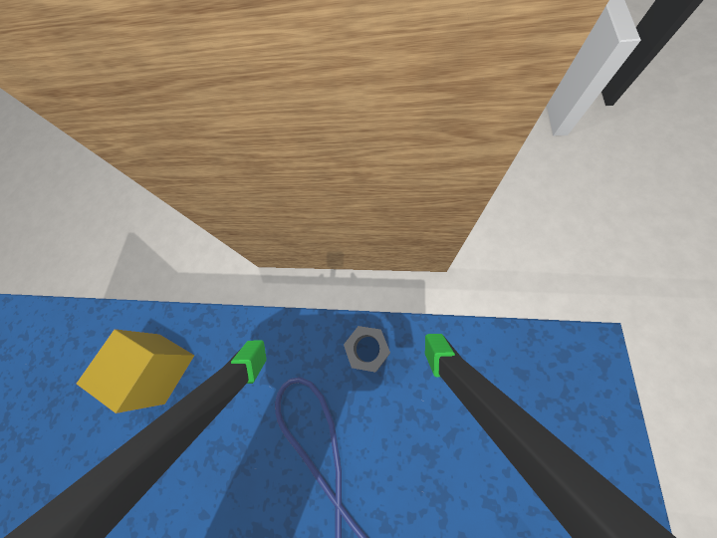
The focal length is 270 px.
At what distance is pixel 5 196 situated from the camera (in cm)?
165.9

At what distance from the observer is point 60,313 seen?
1.070ft

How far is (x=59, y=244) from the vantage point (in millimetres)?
1479

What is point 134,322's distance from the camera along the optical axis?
0.310 m

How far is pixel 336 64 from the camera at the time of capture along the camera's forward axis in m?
0.368

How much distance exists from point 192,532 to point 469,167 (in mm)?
652

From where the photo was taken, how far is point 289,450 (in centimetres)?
24.7

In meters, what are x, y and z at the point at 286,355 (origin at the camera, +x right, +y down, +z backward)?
(-0.075, 0.089, -0.276)

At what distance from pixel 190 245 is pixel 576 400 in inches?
61.72

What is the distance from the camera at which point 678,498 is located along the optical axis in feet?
2.728

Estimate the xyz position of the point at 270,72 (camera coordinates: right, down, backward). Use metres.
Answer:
(-0.127, -0.284, -0.384)

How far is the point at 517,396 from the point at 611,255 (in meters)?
1.255

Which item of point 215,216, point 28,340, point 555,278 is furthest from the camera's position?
point 555,278

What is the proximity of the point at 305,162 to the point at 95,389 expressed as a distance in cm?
47.9

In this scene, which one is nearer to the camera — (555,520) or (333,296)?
(555,520)

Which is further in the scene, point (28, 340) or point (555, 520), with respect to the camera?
point (28, 340)

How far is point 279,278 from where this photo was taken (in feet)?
4.089

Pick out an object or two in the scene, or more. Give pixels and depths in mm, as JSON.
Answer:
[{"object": "nut", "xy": [352, 349], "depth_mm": 250}, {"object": "cube", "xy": [134, 371], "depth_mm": 235}]
